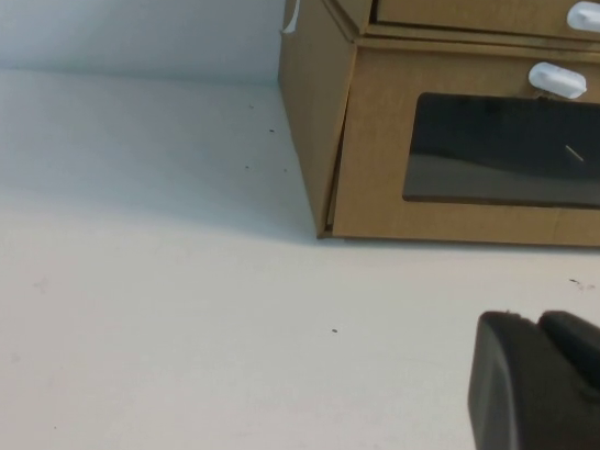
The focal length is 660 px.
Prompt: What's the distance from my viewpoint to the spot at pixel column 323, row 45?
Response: The camera is 18.4 in from the spot at pixel column 323, row 45.

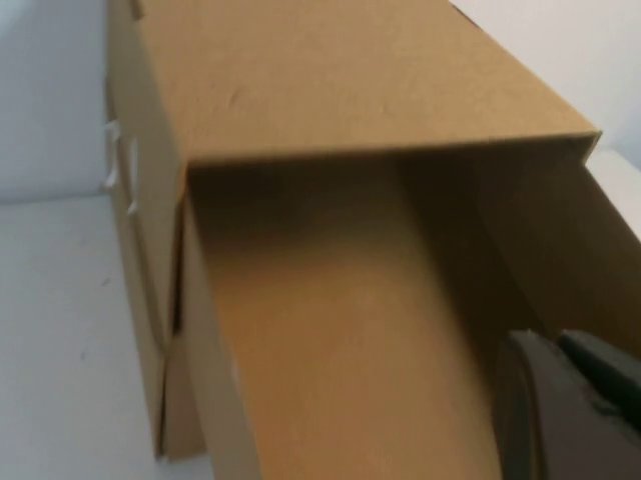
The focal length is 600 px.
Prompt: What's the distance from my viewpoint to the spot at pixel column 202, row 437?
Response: The camera is 18.2 in from the spot at pixel column 202, row 437.

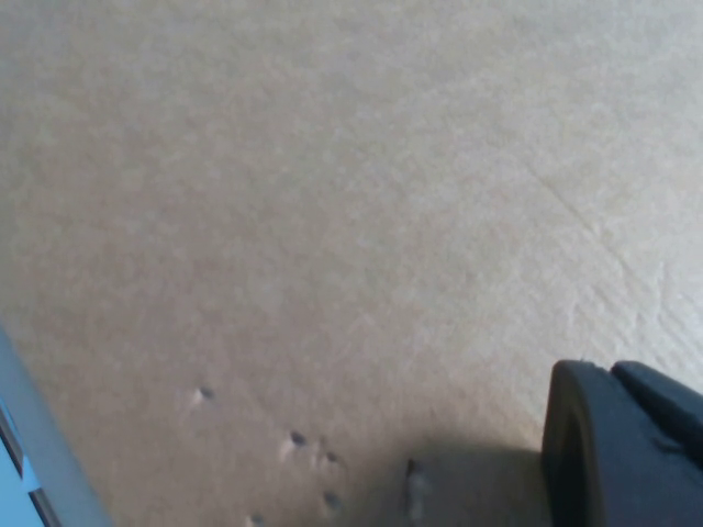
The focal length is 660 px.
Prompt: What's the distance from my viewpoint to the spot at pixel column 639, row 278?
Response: The camera is 6.0 in from the spot at pixel column 639, row 278.

